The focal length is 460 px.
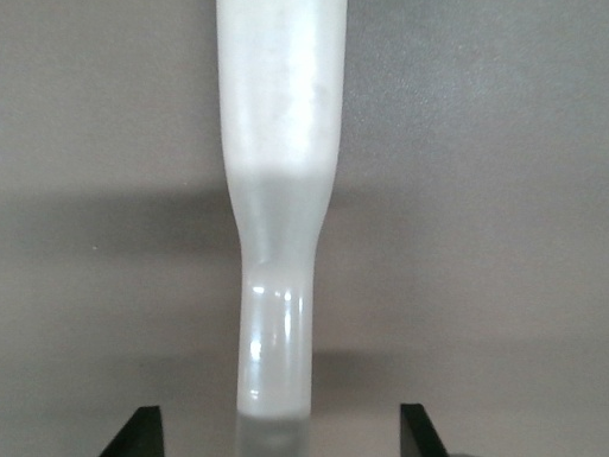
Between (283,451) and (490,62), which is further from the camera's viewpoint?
(490,62)

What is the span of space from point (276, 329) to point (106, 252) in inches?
3.66

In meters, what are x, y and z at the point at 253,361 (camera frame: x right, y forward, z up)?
(-0.018, 0.160, -0.047)

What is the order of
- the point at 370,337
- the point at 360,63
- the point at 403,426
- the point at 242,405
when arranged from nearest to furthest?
the point at 403,426 < the point at 242,405 < the point at 360,63 < the point at 370,337

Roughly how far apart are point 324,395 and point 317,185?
0.352ft

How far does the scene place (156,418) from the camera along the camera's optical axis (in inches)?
5.68

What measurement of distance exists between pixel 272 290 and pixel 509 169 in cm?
11.0

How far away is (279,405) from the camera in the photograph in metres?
0.158

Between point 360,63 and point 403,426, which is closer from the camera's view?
point 403,426

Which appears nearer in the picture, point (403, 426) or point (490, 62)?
point (403, 426)

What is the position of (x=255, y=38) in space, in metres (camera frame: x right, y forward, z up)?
(-0.015, 0.149, 0.060)

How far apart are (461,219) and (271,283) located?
0.087 metres

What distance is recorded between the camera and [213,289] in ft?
0.668

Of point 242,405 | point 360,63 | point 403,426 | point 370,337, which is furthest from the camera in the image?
point 370,337

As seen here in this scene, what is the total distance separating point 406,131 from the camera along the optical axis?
18.7cm

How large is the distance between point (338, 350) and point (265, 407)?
57 millimetres

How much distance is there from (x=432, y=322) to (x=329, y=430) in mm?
72

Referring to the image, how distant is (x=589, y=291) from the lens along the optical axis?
19.6 cm

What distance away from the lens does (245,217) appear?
0.523ft

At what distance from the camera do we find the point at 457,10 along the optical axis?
0.584 feet

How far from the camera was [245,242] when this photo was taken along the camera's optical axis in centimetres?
16.2

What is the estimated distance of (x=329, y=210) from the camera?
19.4 cm

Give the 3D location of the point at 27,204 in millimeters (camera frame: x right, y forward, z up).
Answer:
(-120, 201, 10)
